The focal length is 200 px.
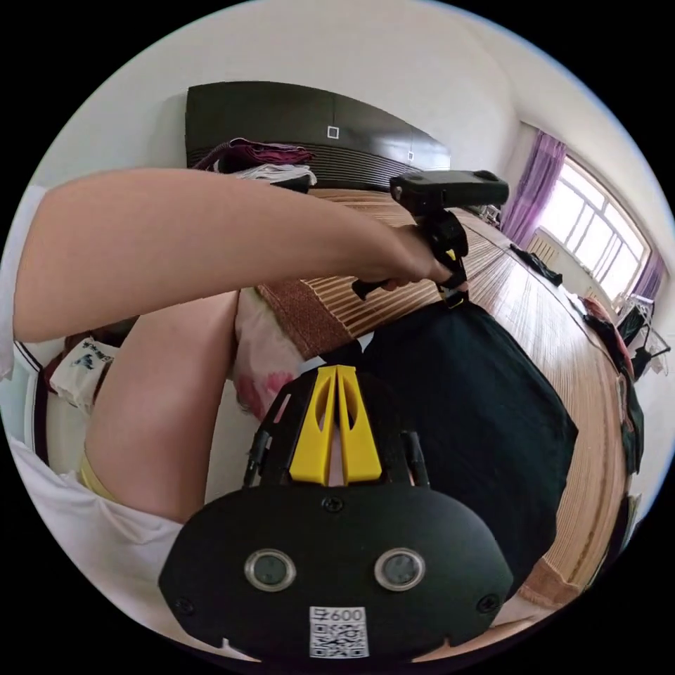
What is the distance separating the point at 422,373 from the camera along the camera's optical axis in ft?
0.787

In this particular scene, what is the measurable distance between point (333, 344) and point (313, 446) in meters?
0.199

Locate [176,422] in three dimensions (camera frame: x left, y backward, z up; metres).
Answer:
(0.209, -0.199, -0.102)

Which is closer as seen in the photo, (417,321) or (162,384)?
(162,384)

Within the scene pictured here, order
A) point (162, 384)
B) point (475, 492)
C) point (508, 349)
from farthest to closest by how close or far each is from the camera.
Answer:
point (508, 349), point (162, 384), point (475, 492)

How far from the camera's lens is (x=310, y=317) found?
285 millimetres

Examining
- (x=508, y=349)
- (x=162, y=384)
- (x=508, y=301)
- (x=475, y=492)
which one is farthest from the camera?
(x=508, y=301)

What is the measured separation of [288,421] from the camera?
7.8 cm

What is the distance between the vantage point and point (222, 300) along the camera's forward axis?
0.969 feet

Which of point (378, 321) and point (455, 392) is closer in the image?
point (455, 392)

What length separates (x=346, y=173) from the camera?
111.3 centimetres

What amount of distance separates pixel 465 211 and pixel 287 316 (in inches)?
97.65

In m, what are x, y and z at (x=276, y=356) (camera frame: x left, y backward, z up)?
(0.080, -0.269, -0.015)

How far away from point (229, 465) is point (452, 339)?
94.7 cm

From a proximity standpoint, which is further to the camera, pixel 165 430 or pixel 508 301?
pixel 508 301

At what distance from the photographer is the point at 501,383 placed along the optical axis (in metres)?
0.245

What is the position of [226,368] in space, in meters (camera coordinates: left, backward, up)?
(0.192, -0.322, -0.041)

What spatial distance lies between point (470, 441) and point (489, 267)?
2.351ft

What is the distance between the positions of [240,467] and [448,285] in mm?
964

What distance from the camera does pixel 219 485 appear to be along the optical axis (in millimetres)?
646

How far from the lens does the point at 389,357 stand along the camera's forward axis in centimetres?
24.6

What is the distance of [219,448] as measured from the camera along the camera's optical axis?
741 millimetres
